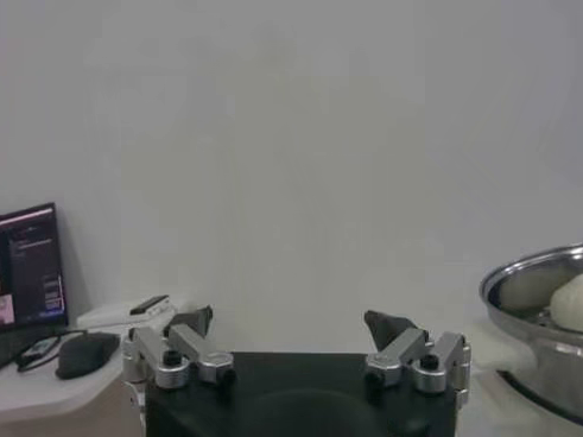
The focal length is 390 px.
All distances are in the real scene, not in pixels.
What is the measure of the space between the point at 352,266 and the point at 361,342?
0.144m

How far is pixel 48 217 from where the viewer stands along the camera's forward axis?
0.782m

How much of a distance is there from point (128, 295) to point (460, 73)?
2.463 ft

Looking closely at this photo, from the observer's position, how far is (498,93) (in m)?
0.669

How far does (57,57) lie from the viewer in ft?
2.553

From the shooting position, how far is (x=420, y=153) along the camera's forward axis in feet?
2.280

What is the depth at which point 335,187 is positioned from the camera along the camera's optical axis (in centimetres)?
72.0

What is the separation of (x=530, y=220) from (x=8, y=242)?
1009 mm

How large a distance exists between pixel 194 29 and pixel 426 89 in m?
0.445

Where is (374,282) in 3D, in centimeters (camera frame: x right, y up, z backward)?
(15.1, -11.6, -72.3)

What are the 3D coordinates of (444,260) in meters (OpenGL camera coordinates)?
(0.271, -0.075, -0.704)

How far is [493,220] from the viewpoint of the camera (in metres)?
0.686

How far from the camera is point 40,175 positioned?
2.624 feet

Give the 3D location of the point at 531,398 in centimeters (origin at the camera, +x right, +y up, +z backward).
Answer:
(21.1, -15.8, -34.9)

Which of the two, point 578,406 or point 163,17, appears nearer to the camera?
point 578,406

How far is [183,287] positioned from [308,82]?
1.514ft

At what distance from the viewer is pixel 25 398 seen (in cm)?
45.7

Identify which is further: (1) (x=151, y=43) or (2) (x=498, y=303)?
(1) (x=151, y=43)

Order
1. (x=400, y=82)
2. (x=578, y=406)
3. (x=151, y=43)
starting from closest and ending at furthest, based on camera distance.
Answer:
(x=578, y=406) < (x=400, y=82) < (x=151, y=43)

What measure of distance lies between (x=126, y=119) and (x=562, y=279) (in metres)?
0.767

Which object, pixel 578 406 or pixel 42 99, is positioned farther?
pixel 42 99

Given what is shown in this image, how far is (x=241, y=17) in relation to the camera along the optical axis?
2.368 feet

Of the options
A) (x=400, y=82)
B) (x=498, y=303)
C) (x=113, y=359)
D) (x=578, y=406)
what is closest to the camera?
(x=578, y=406)
